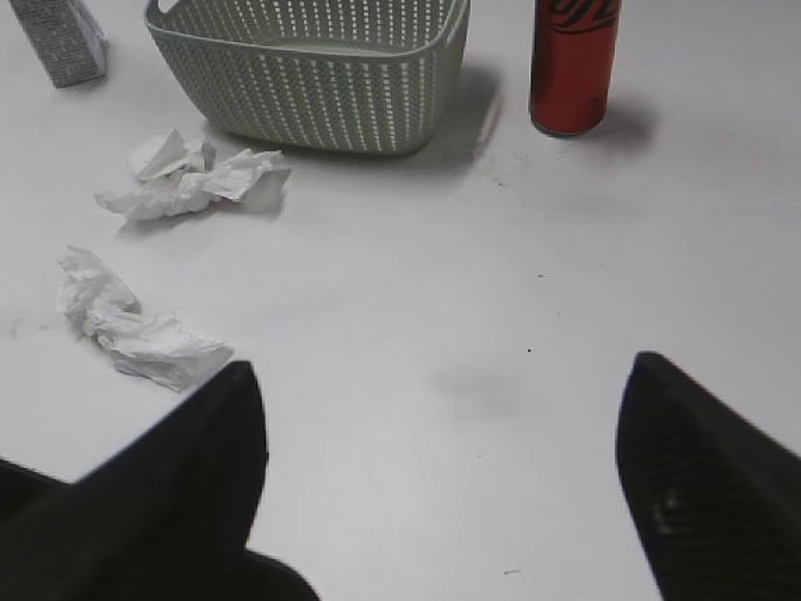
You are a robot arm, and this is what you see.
Question: I'm teleoperating. How do I nudge the gripper in its own frame to get to the basket at <315, 53>, in cm? Reply in plain English.
Answer: To bring the fingertips to the basket at <315, 53>, the gripper must move 6.7 centimetres to the left, 2.3 centimetres up and 30.6 centimetres forward.

